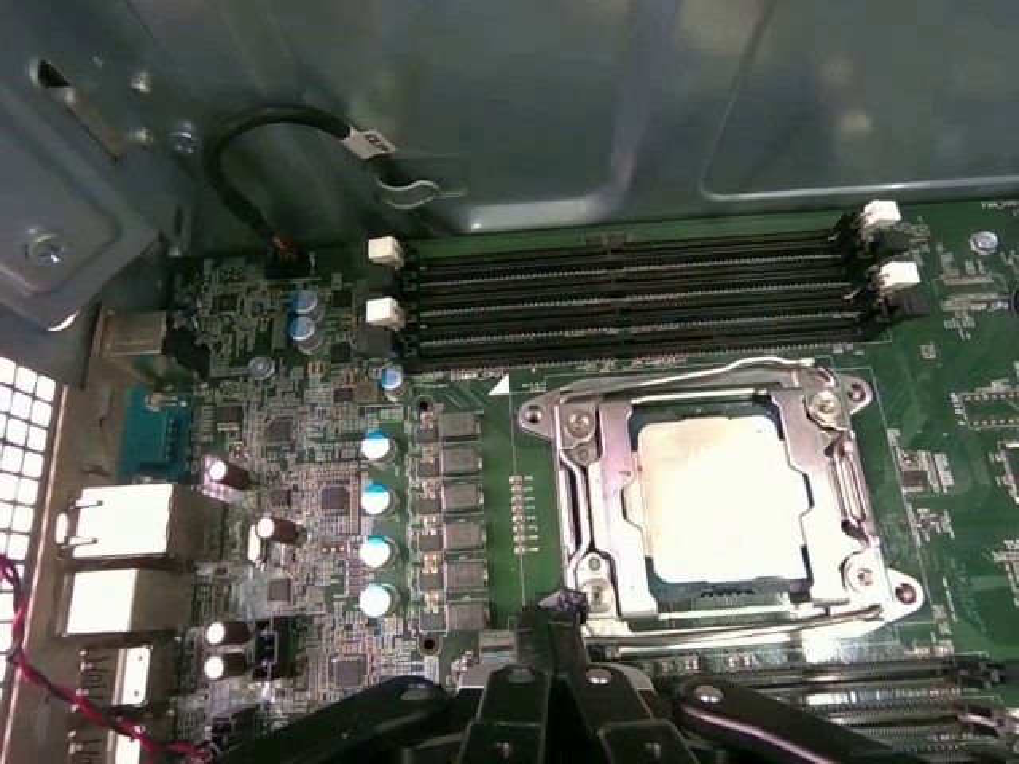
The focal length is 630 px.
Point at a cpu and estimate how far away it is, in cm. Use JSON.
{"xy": [717, 494], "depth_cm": 17.0}
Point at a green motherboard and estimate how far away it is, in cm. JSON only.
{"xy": [319, 478], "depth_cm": 18.4}
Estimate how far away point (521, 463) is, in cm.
18.2
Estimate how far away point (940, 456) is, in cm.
17.9
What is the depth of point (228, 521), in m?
0.18
